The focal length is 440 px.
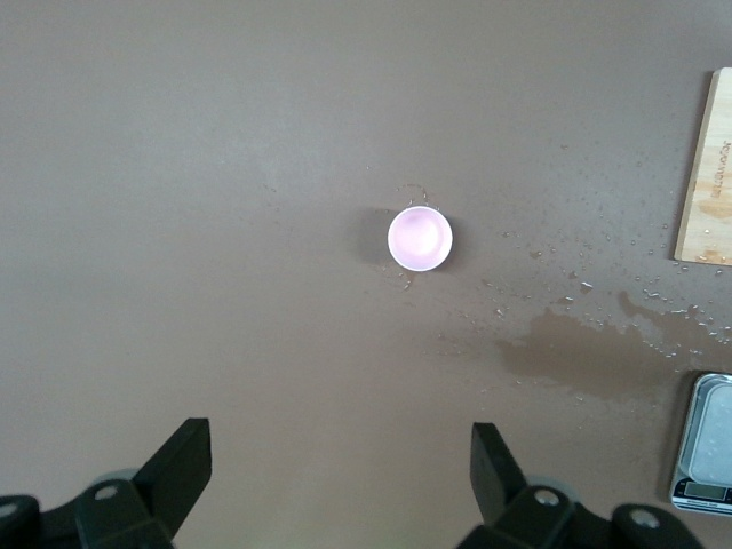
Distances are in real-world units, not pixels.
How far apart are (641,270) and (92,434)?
84.8cm

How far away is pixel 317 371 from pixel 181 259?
0.255 m

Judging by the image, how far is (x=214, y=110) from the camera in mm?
602

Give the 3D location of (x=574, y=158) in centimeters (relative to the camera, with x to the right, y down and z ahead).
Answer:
(27.0, -15.9, 57.9)

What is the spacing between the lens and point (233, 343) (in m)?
0.652

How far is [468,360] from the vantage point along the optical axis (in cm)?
63.2

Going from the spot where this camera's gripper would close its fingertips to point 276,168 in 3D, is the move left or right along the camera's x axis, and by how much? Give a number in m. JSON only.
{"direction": "left", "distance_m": 0.118}

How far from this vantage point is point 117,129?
0.615 meters

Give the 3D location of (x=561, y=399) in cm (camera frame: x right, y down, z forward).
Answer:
(27.4, 17.2, 63.0)

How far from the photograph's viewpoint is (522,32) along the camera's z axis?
0.561 meters

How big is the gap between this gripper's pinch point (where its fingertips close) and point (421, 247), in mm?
438

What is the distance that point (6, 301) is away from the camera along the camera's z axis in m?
0.665

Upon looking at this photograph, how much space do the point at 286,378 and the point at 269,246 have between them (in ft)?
0.641

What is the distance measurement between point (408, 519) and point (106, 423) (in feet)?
1.614

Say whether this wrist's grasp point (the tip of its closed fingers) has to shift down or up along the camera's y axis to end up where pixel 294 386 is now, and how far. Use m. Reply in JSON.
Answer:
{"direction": "down", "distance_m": 0.096}

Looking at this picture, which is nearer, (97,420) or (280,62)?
(280,62)

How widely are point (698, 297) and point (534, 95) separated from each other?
35.1cm

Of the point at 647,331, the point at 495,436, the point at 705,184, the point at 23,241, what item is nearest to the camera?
the point at 495,436

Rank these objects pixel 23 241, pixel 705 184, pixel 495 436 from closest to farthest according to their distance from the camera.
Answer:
pixel 495 436
pixel 705 184
pixel 23 241

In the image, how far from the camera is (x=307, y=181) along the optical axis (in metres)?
0.608

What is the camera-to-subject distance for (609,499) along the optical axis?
0.648m

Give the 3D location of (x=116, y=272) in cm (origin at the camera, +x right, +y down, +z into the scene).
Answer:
(-37.2, -1.0, 64.7)

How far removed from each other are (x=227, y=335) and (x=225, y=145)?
0.887ft

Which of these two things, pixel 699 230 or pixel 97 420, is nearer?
pixel 699 230

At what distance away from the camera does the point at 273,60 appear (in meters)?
0.587

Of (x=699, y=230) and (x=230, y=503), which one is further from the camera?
(x=230, y=503)

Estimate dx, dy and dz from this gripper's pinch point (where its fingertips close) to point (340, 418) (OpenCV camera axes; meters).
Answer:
(-0.033, 0.144, 0.495)
